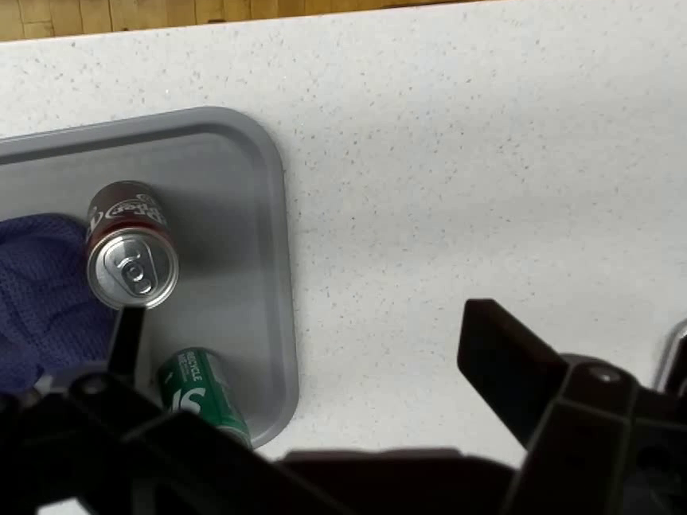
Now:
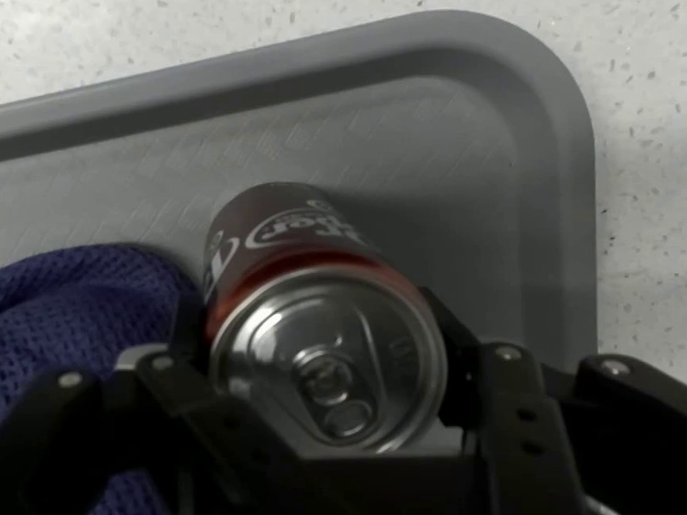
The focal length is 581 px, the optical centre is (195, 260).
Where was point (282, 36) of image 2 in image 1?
[138, 108]
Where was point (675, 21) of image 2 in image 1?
[321, 113]
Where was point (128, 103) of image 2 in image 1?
[59, 143]
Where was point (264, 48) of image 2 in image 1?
[128, 119]
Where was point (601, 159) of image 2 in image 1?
[292, 175]
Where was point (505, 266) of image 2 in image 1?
[250, 226]
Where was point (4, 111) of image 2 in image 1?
out of view
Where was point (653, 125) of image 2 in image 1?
[315, 160]
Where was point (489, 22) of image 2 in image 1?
[234, 113]
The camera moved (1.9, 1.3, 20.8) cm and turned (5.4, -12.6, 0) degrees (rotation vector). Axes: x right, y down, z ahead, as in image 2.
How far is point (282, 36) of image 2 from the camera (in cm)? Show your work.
Match in image 1: (138, 108)
Lens distortion: small
Corrected for the turn = (138, 108) rotated by (-5.4, 12.6, 0) degrees = (266, 165)
Shift in y = 165 - 36 = 129 px
Pixels from centre = 165 - 260 = -95 px
Depth = (focal length * move down - pixels from centre * move ahead) / shift = (581 * 1.3 - (-95) * 20.8) / 129 = (755.3 - (-1976)) / 129 = 2731.3 / 129 = 21.2 cm
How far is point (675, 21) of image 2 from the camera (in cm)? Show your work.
Match in image 1: (321, 113)
Lens distortion: small
Corrected for the turn = (321, 113) rotated by (-5.4, 12.6, 0) degrees = (460, 161)
Shift in x = 460 - 675 = -215 px
Pixels from centre = 460 - 195 = 265 px
Depth = (focal length * move right - pixels from centre * move ahead) / shift = (581 * 1.9 - 265 * 20.8) / (-215) = (1103.9 - 5512) / (-215) = -4408.1 / (-215) = 20.5 cm
